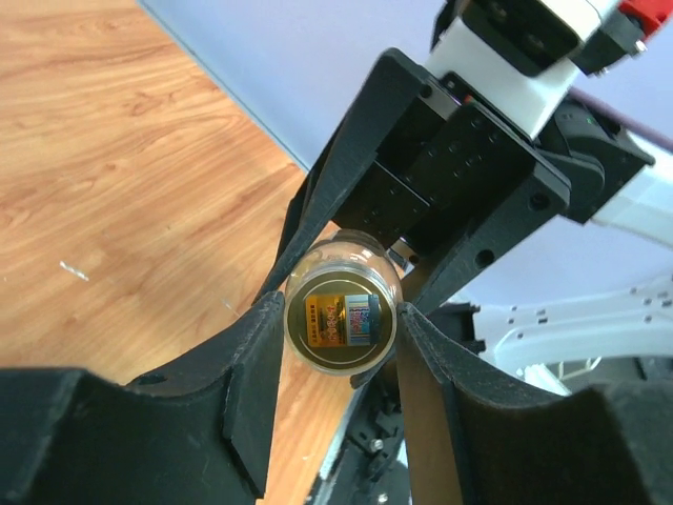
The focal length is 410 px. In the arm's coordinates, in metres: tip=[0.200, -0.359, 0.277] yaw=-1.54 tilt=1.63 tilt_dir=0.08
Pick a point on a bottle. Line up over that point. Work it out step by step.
Bottle: pixel (342, 288)
Where the gripper would land: (340, 307)
Offset right in the picture ≈ -0.006 m
Offset up in the picture ≈ -0.001 m
Picture right, in the arm's axes = (cos(yaw), sin(yaw)) = (cos(-1.54), sin(-1.54)) = (0.031, -1.000)
Picture up, in the arm's axes = (-sin(yaw), cos(yaw)) = (1.000, 0.031)
Move = offset right × picture right + offset up × picture up = -0.006 × (0.031, -1.000) + (-0.001) × (1.000, 0.031) = (-0.001, 0.006) m
Target = tip + move = (0.200, -0.359) + (-0.001, 0.006) = (0.199, -0.353) m
Distance to move = √((-0.001)² + 0.006²) = 0.006 m
Already lined up (within 0.02 m)? 0.006 < 0.02, so yes
